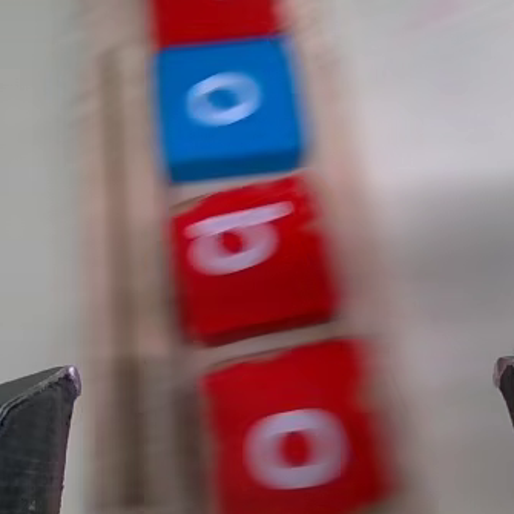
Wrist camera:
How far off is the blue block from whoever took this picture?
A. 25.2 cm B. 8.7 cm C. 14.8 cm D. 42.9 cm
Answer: C
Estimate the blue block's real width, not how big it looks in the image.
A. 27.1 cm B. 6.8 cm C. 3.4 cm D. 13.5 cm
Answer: C
